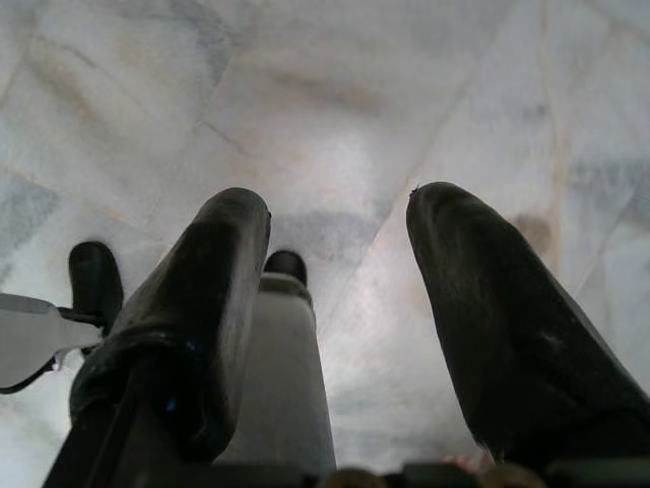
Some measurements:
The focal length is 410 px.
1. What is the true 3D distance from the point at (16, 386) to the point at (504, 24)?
Somewhere around 77.4 cm.
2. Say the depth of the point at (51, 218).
Approximately 63.0 cm.
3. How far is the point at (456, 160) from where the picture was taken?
Its depth is about 62.7 cm.
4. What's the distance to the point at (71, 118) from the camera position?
62.4 cm from the camera.
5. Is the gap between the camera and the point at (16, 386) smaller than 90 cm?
yes
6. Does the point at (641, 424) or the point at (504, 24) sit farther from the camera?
The point at (504, 24) sits farther back.
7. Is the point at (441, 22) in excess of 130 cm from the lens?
no
